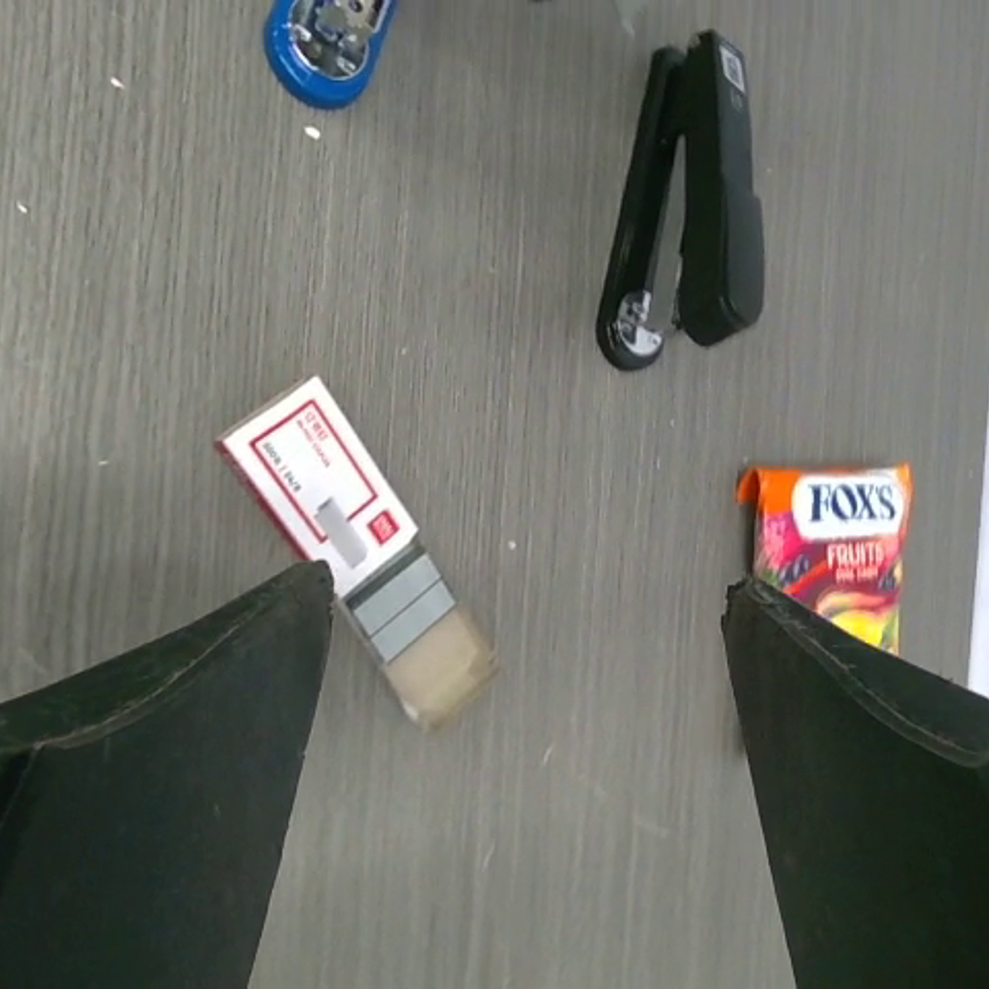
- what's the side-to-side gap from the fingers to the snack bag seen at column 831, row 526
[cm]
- right 15.8 cm
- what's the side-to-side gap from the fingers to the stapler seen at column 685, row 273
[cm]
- right 6.2 cm
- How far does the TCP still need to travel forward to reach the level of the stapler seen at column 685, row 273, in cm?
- 20.0 cm
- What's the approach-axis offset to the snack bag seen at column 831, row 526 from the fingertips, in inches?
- 7.1 in
